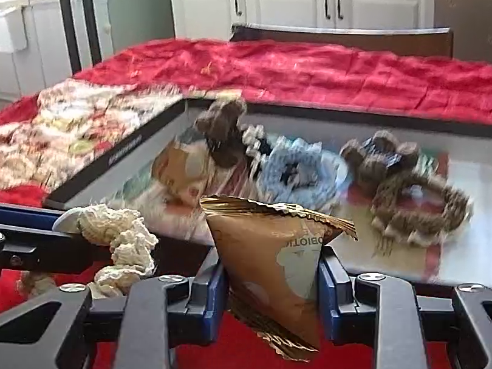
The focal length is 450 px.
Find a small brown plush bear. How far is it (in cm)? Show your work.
Position in the image: (219, 129)
Edges: (218, 166), (221, 99)
Size in pixels = √((221 − 218)² + (166 − 99)²) = 67 px
True size ≈ 5.8 cm
Distance from the camera = focal length × true size ÷ size in pixels = 450 × 5.8 ÷ 67 = 39.0 cm
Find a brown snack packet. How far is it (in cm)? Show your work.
Position in the image: (269, 247)
Edges: (245, 323), (282, 204)
Size in pixels = √((282 − 245)² + (323 − 204)²) = 125 px
True size ≈ 3.8 cm
Distance from the camera = focal length × true size ÷ size in pixels = 450 × 3.8 ÷ 125 = 13.7 cm
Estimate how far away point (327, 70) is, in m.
0.63
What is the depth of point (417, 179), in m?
0.33
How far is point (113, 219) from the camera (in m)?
0.19
